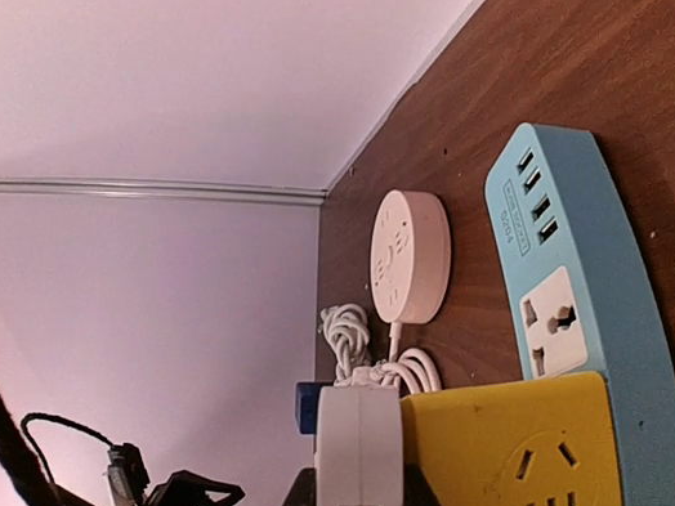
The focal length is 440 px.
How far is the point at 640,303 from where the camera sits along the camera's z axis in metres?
0.114

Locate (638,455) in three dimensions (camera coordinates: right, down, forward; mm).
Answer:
(82, 56, 91)

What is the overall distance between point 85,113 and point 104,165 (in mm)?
247

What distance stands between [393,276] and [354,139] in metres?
0.334

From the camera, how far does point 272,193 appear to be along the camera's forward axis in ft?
2.947

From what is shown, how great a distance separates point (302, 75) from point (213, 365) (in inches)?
24.73

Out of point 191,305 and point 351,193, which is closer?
point 351,193

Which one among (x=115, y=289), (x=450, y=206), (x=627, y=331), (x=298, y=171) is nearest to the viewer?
(x=627, y=331)

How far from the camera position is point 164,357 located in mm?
830

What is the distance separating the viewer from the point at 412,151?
37.2 centimetres

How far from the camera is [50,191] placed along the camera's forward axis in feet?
2.650

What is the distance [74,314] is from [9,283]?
0.180 m

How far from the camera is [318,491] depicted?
75 mm

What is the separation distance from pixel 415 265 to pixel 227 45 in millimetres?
271

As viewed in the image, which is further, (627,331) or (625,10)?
(625,10)

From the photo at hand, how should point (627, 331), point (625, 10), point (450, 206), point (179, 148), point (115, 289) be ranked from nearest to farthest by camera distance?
point (627, 331)
point (625, 10)
point (450, 206)
point (179, 148)
point (115, 289)

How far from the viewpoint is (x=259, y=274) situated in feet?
2.929

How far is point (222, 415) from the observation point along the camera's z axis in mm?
838

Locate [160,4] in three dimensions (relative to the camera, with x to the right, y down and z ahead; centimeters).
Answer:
(-14.9, -20.7, 30.4)

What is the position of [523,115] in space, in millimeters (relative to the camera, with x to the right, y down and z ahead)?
(98, -73, 209)

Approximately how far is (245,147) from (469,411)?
619mm

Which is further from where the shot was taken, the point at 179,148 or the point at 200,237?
the point at 200,237

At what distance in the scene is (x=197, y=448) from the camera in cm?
81.9
